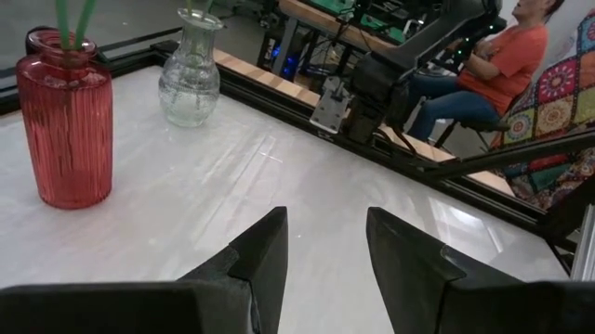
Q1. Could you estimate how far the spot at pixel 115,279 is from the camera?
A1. The camera is 218 mm from the spot at pixel 115,279.

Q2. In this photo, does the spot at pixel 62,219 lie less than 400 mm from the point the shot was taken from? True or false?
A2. True

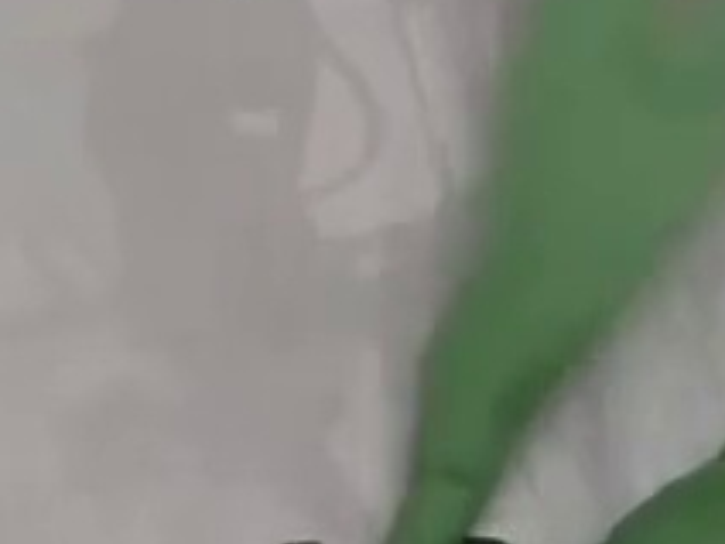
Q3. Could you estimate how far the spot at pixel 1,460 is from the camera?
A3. The camera is 119 mm from the spot at pixel 1,460.

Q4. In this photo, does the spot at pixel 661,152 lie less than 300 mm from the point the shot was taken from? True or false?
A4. True

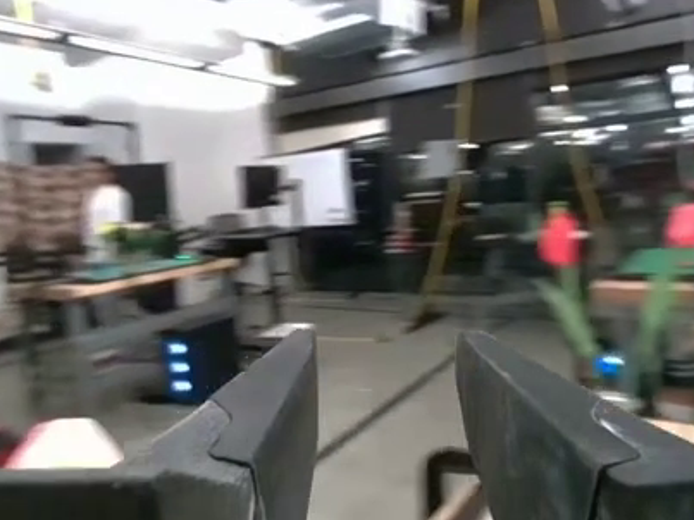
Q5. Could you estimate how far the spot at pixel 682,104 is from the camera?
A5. The camera is 4209 mm from the spot at pixel 682,104.

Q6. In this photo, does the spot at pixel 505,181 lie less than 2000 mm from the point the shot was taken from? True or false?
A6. False

